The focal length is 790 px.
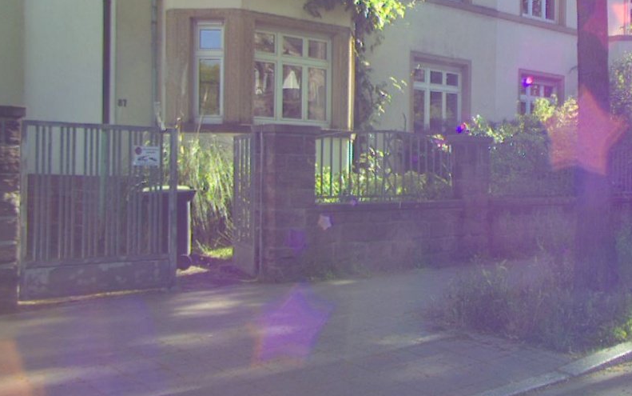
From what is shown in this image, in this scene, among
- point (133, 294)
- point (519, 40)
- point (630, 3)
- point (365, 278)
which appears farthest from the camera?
point (630, 3)

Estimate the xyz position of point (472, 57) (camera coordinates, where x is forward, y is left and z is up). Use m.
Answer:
(18.88, -3.80, 3.28)

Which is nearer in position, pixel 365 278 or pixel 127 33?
pixel 365 278

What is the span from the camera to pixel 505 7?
1954 cm

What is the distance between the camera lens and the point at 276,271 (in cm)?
931

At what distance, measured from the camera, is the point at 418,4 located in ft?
58.0

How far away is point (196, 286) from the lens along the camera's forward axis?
8.73 m

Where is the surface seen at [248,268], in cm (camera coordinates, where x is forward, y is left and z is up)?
(988, 82, -83)

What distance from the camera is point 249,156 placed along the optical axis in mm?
9775

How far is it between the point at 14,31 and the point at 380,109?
25.1 feet

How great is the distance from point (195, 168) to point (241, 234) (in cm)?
238

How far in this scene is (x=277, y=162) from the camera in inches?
366

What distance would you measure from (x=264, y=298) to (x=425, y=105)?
10.9 m

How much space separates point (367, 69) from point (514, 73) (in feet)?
16.8

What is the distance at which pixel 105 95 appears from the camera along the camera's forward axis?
13.4 meters

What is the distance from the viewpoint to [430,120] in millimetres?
18279

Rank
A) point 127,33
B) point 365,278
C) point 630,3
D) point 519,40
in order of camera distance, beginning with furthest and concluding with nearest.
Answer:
point 630,3, point 519,40, point 127,33, point 365,278

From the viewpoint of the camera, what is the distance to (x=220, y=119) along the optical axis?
1365 cm

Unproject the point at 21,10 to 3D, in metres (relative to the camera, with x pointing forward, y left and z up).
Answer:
(16.62, 5.98, 3.70)

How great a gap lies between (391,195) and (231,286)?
3570 mm

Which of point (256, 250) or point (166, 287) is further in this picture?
point (256, 250)

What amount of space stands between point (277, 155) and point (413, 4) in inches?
374

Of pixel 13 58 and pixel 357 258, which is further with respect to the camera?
pixel 13 58
